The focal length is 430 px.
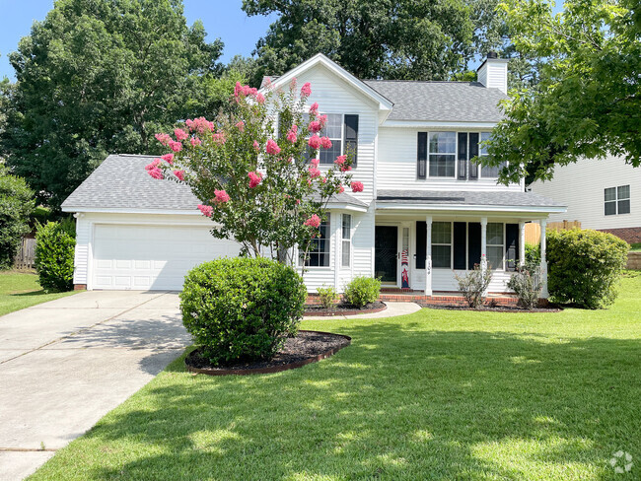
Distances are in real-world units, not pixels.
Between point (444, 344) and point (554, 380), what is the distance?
223 cm

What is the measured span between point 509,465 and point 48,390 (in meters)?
4.92

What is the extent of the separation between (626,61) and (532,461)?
4427 millimetres

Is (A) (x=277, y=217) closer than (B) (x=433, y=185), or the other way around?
(A) (x=277, y=217)

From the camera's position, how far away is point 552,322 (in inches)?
387

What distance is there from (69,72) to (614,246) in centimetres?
2660

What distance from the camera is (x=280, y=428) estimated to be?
375cm

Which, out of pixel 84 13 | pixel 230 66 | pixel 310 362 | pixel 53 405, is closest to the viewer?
pixel 53 405

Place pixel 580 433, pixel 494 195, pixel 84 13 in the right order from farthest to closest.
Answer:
pixel 84 13 → pixel 494 195 → pixel 580 433

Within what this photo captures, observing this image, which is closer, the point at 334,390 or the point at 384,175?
the point at 334,390

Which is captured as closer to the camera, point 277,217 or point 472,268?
point 277,217

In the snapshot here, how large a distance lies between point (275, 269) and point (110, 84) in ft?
76.3

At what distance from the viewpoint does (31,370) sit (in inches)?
230

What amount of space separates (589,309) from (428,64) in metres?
21.3

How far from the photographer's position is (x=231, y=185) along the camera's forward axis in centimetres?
688

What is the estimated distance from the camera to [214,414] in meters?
4.11

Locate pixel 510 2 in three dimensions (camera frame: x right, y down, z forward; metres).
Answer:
(3.18, -3.99, 7.19)

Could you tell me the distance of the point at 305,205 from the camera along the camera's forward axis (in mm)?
7066

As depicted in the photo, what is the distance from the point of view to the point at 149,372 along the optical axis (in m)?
5.77

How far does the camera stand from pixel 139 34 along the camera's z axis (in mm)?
25828

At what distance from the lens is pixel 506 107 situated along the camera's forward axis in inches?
283

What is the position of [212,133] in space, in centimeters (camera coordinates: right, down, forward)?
(-177, -176, 705)

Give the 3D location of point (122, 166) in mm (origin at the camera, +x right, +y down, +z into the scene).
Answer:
(-8047, -3030, 17453)
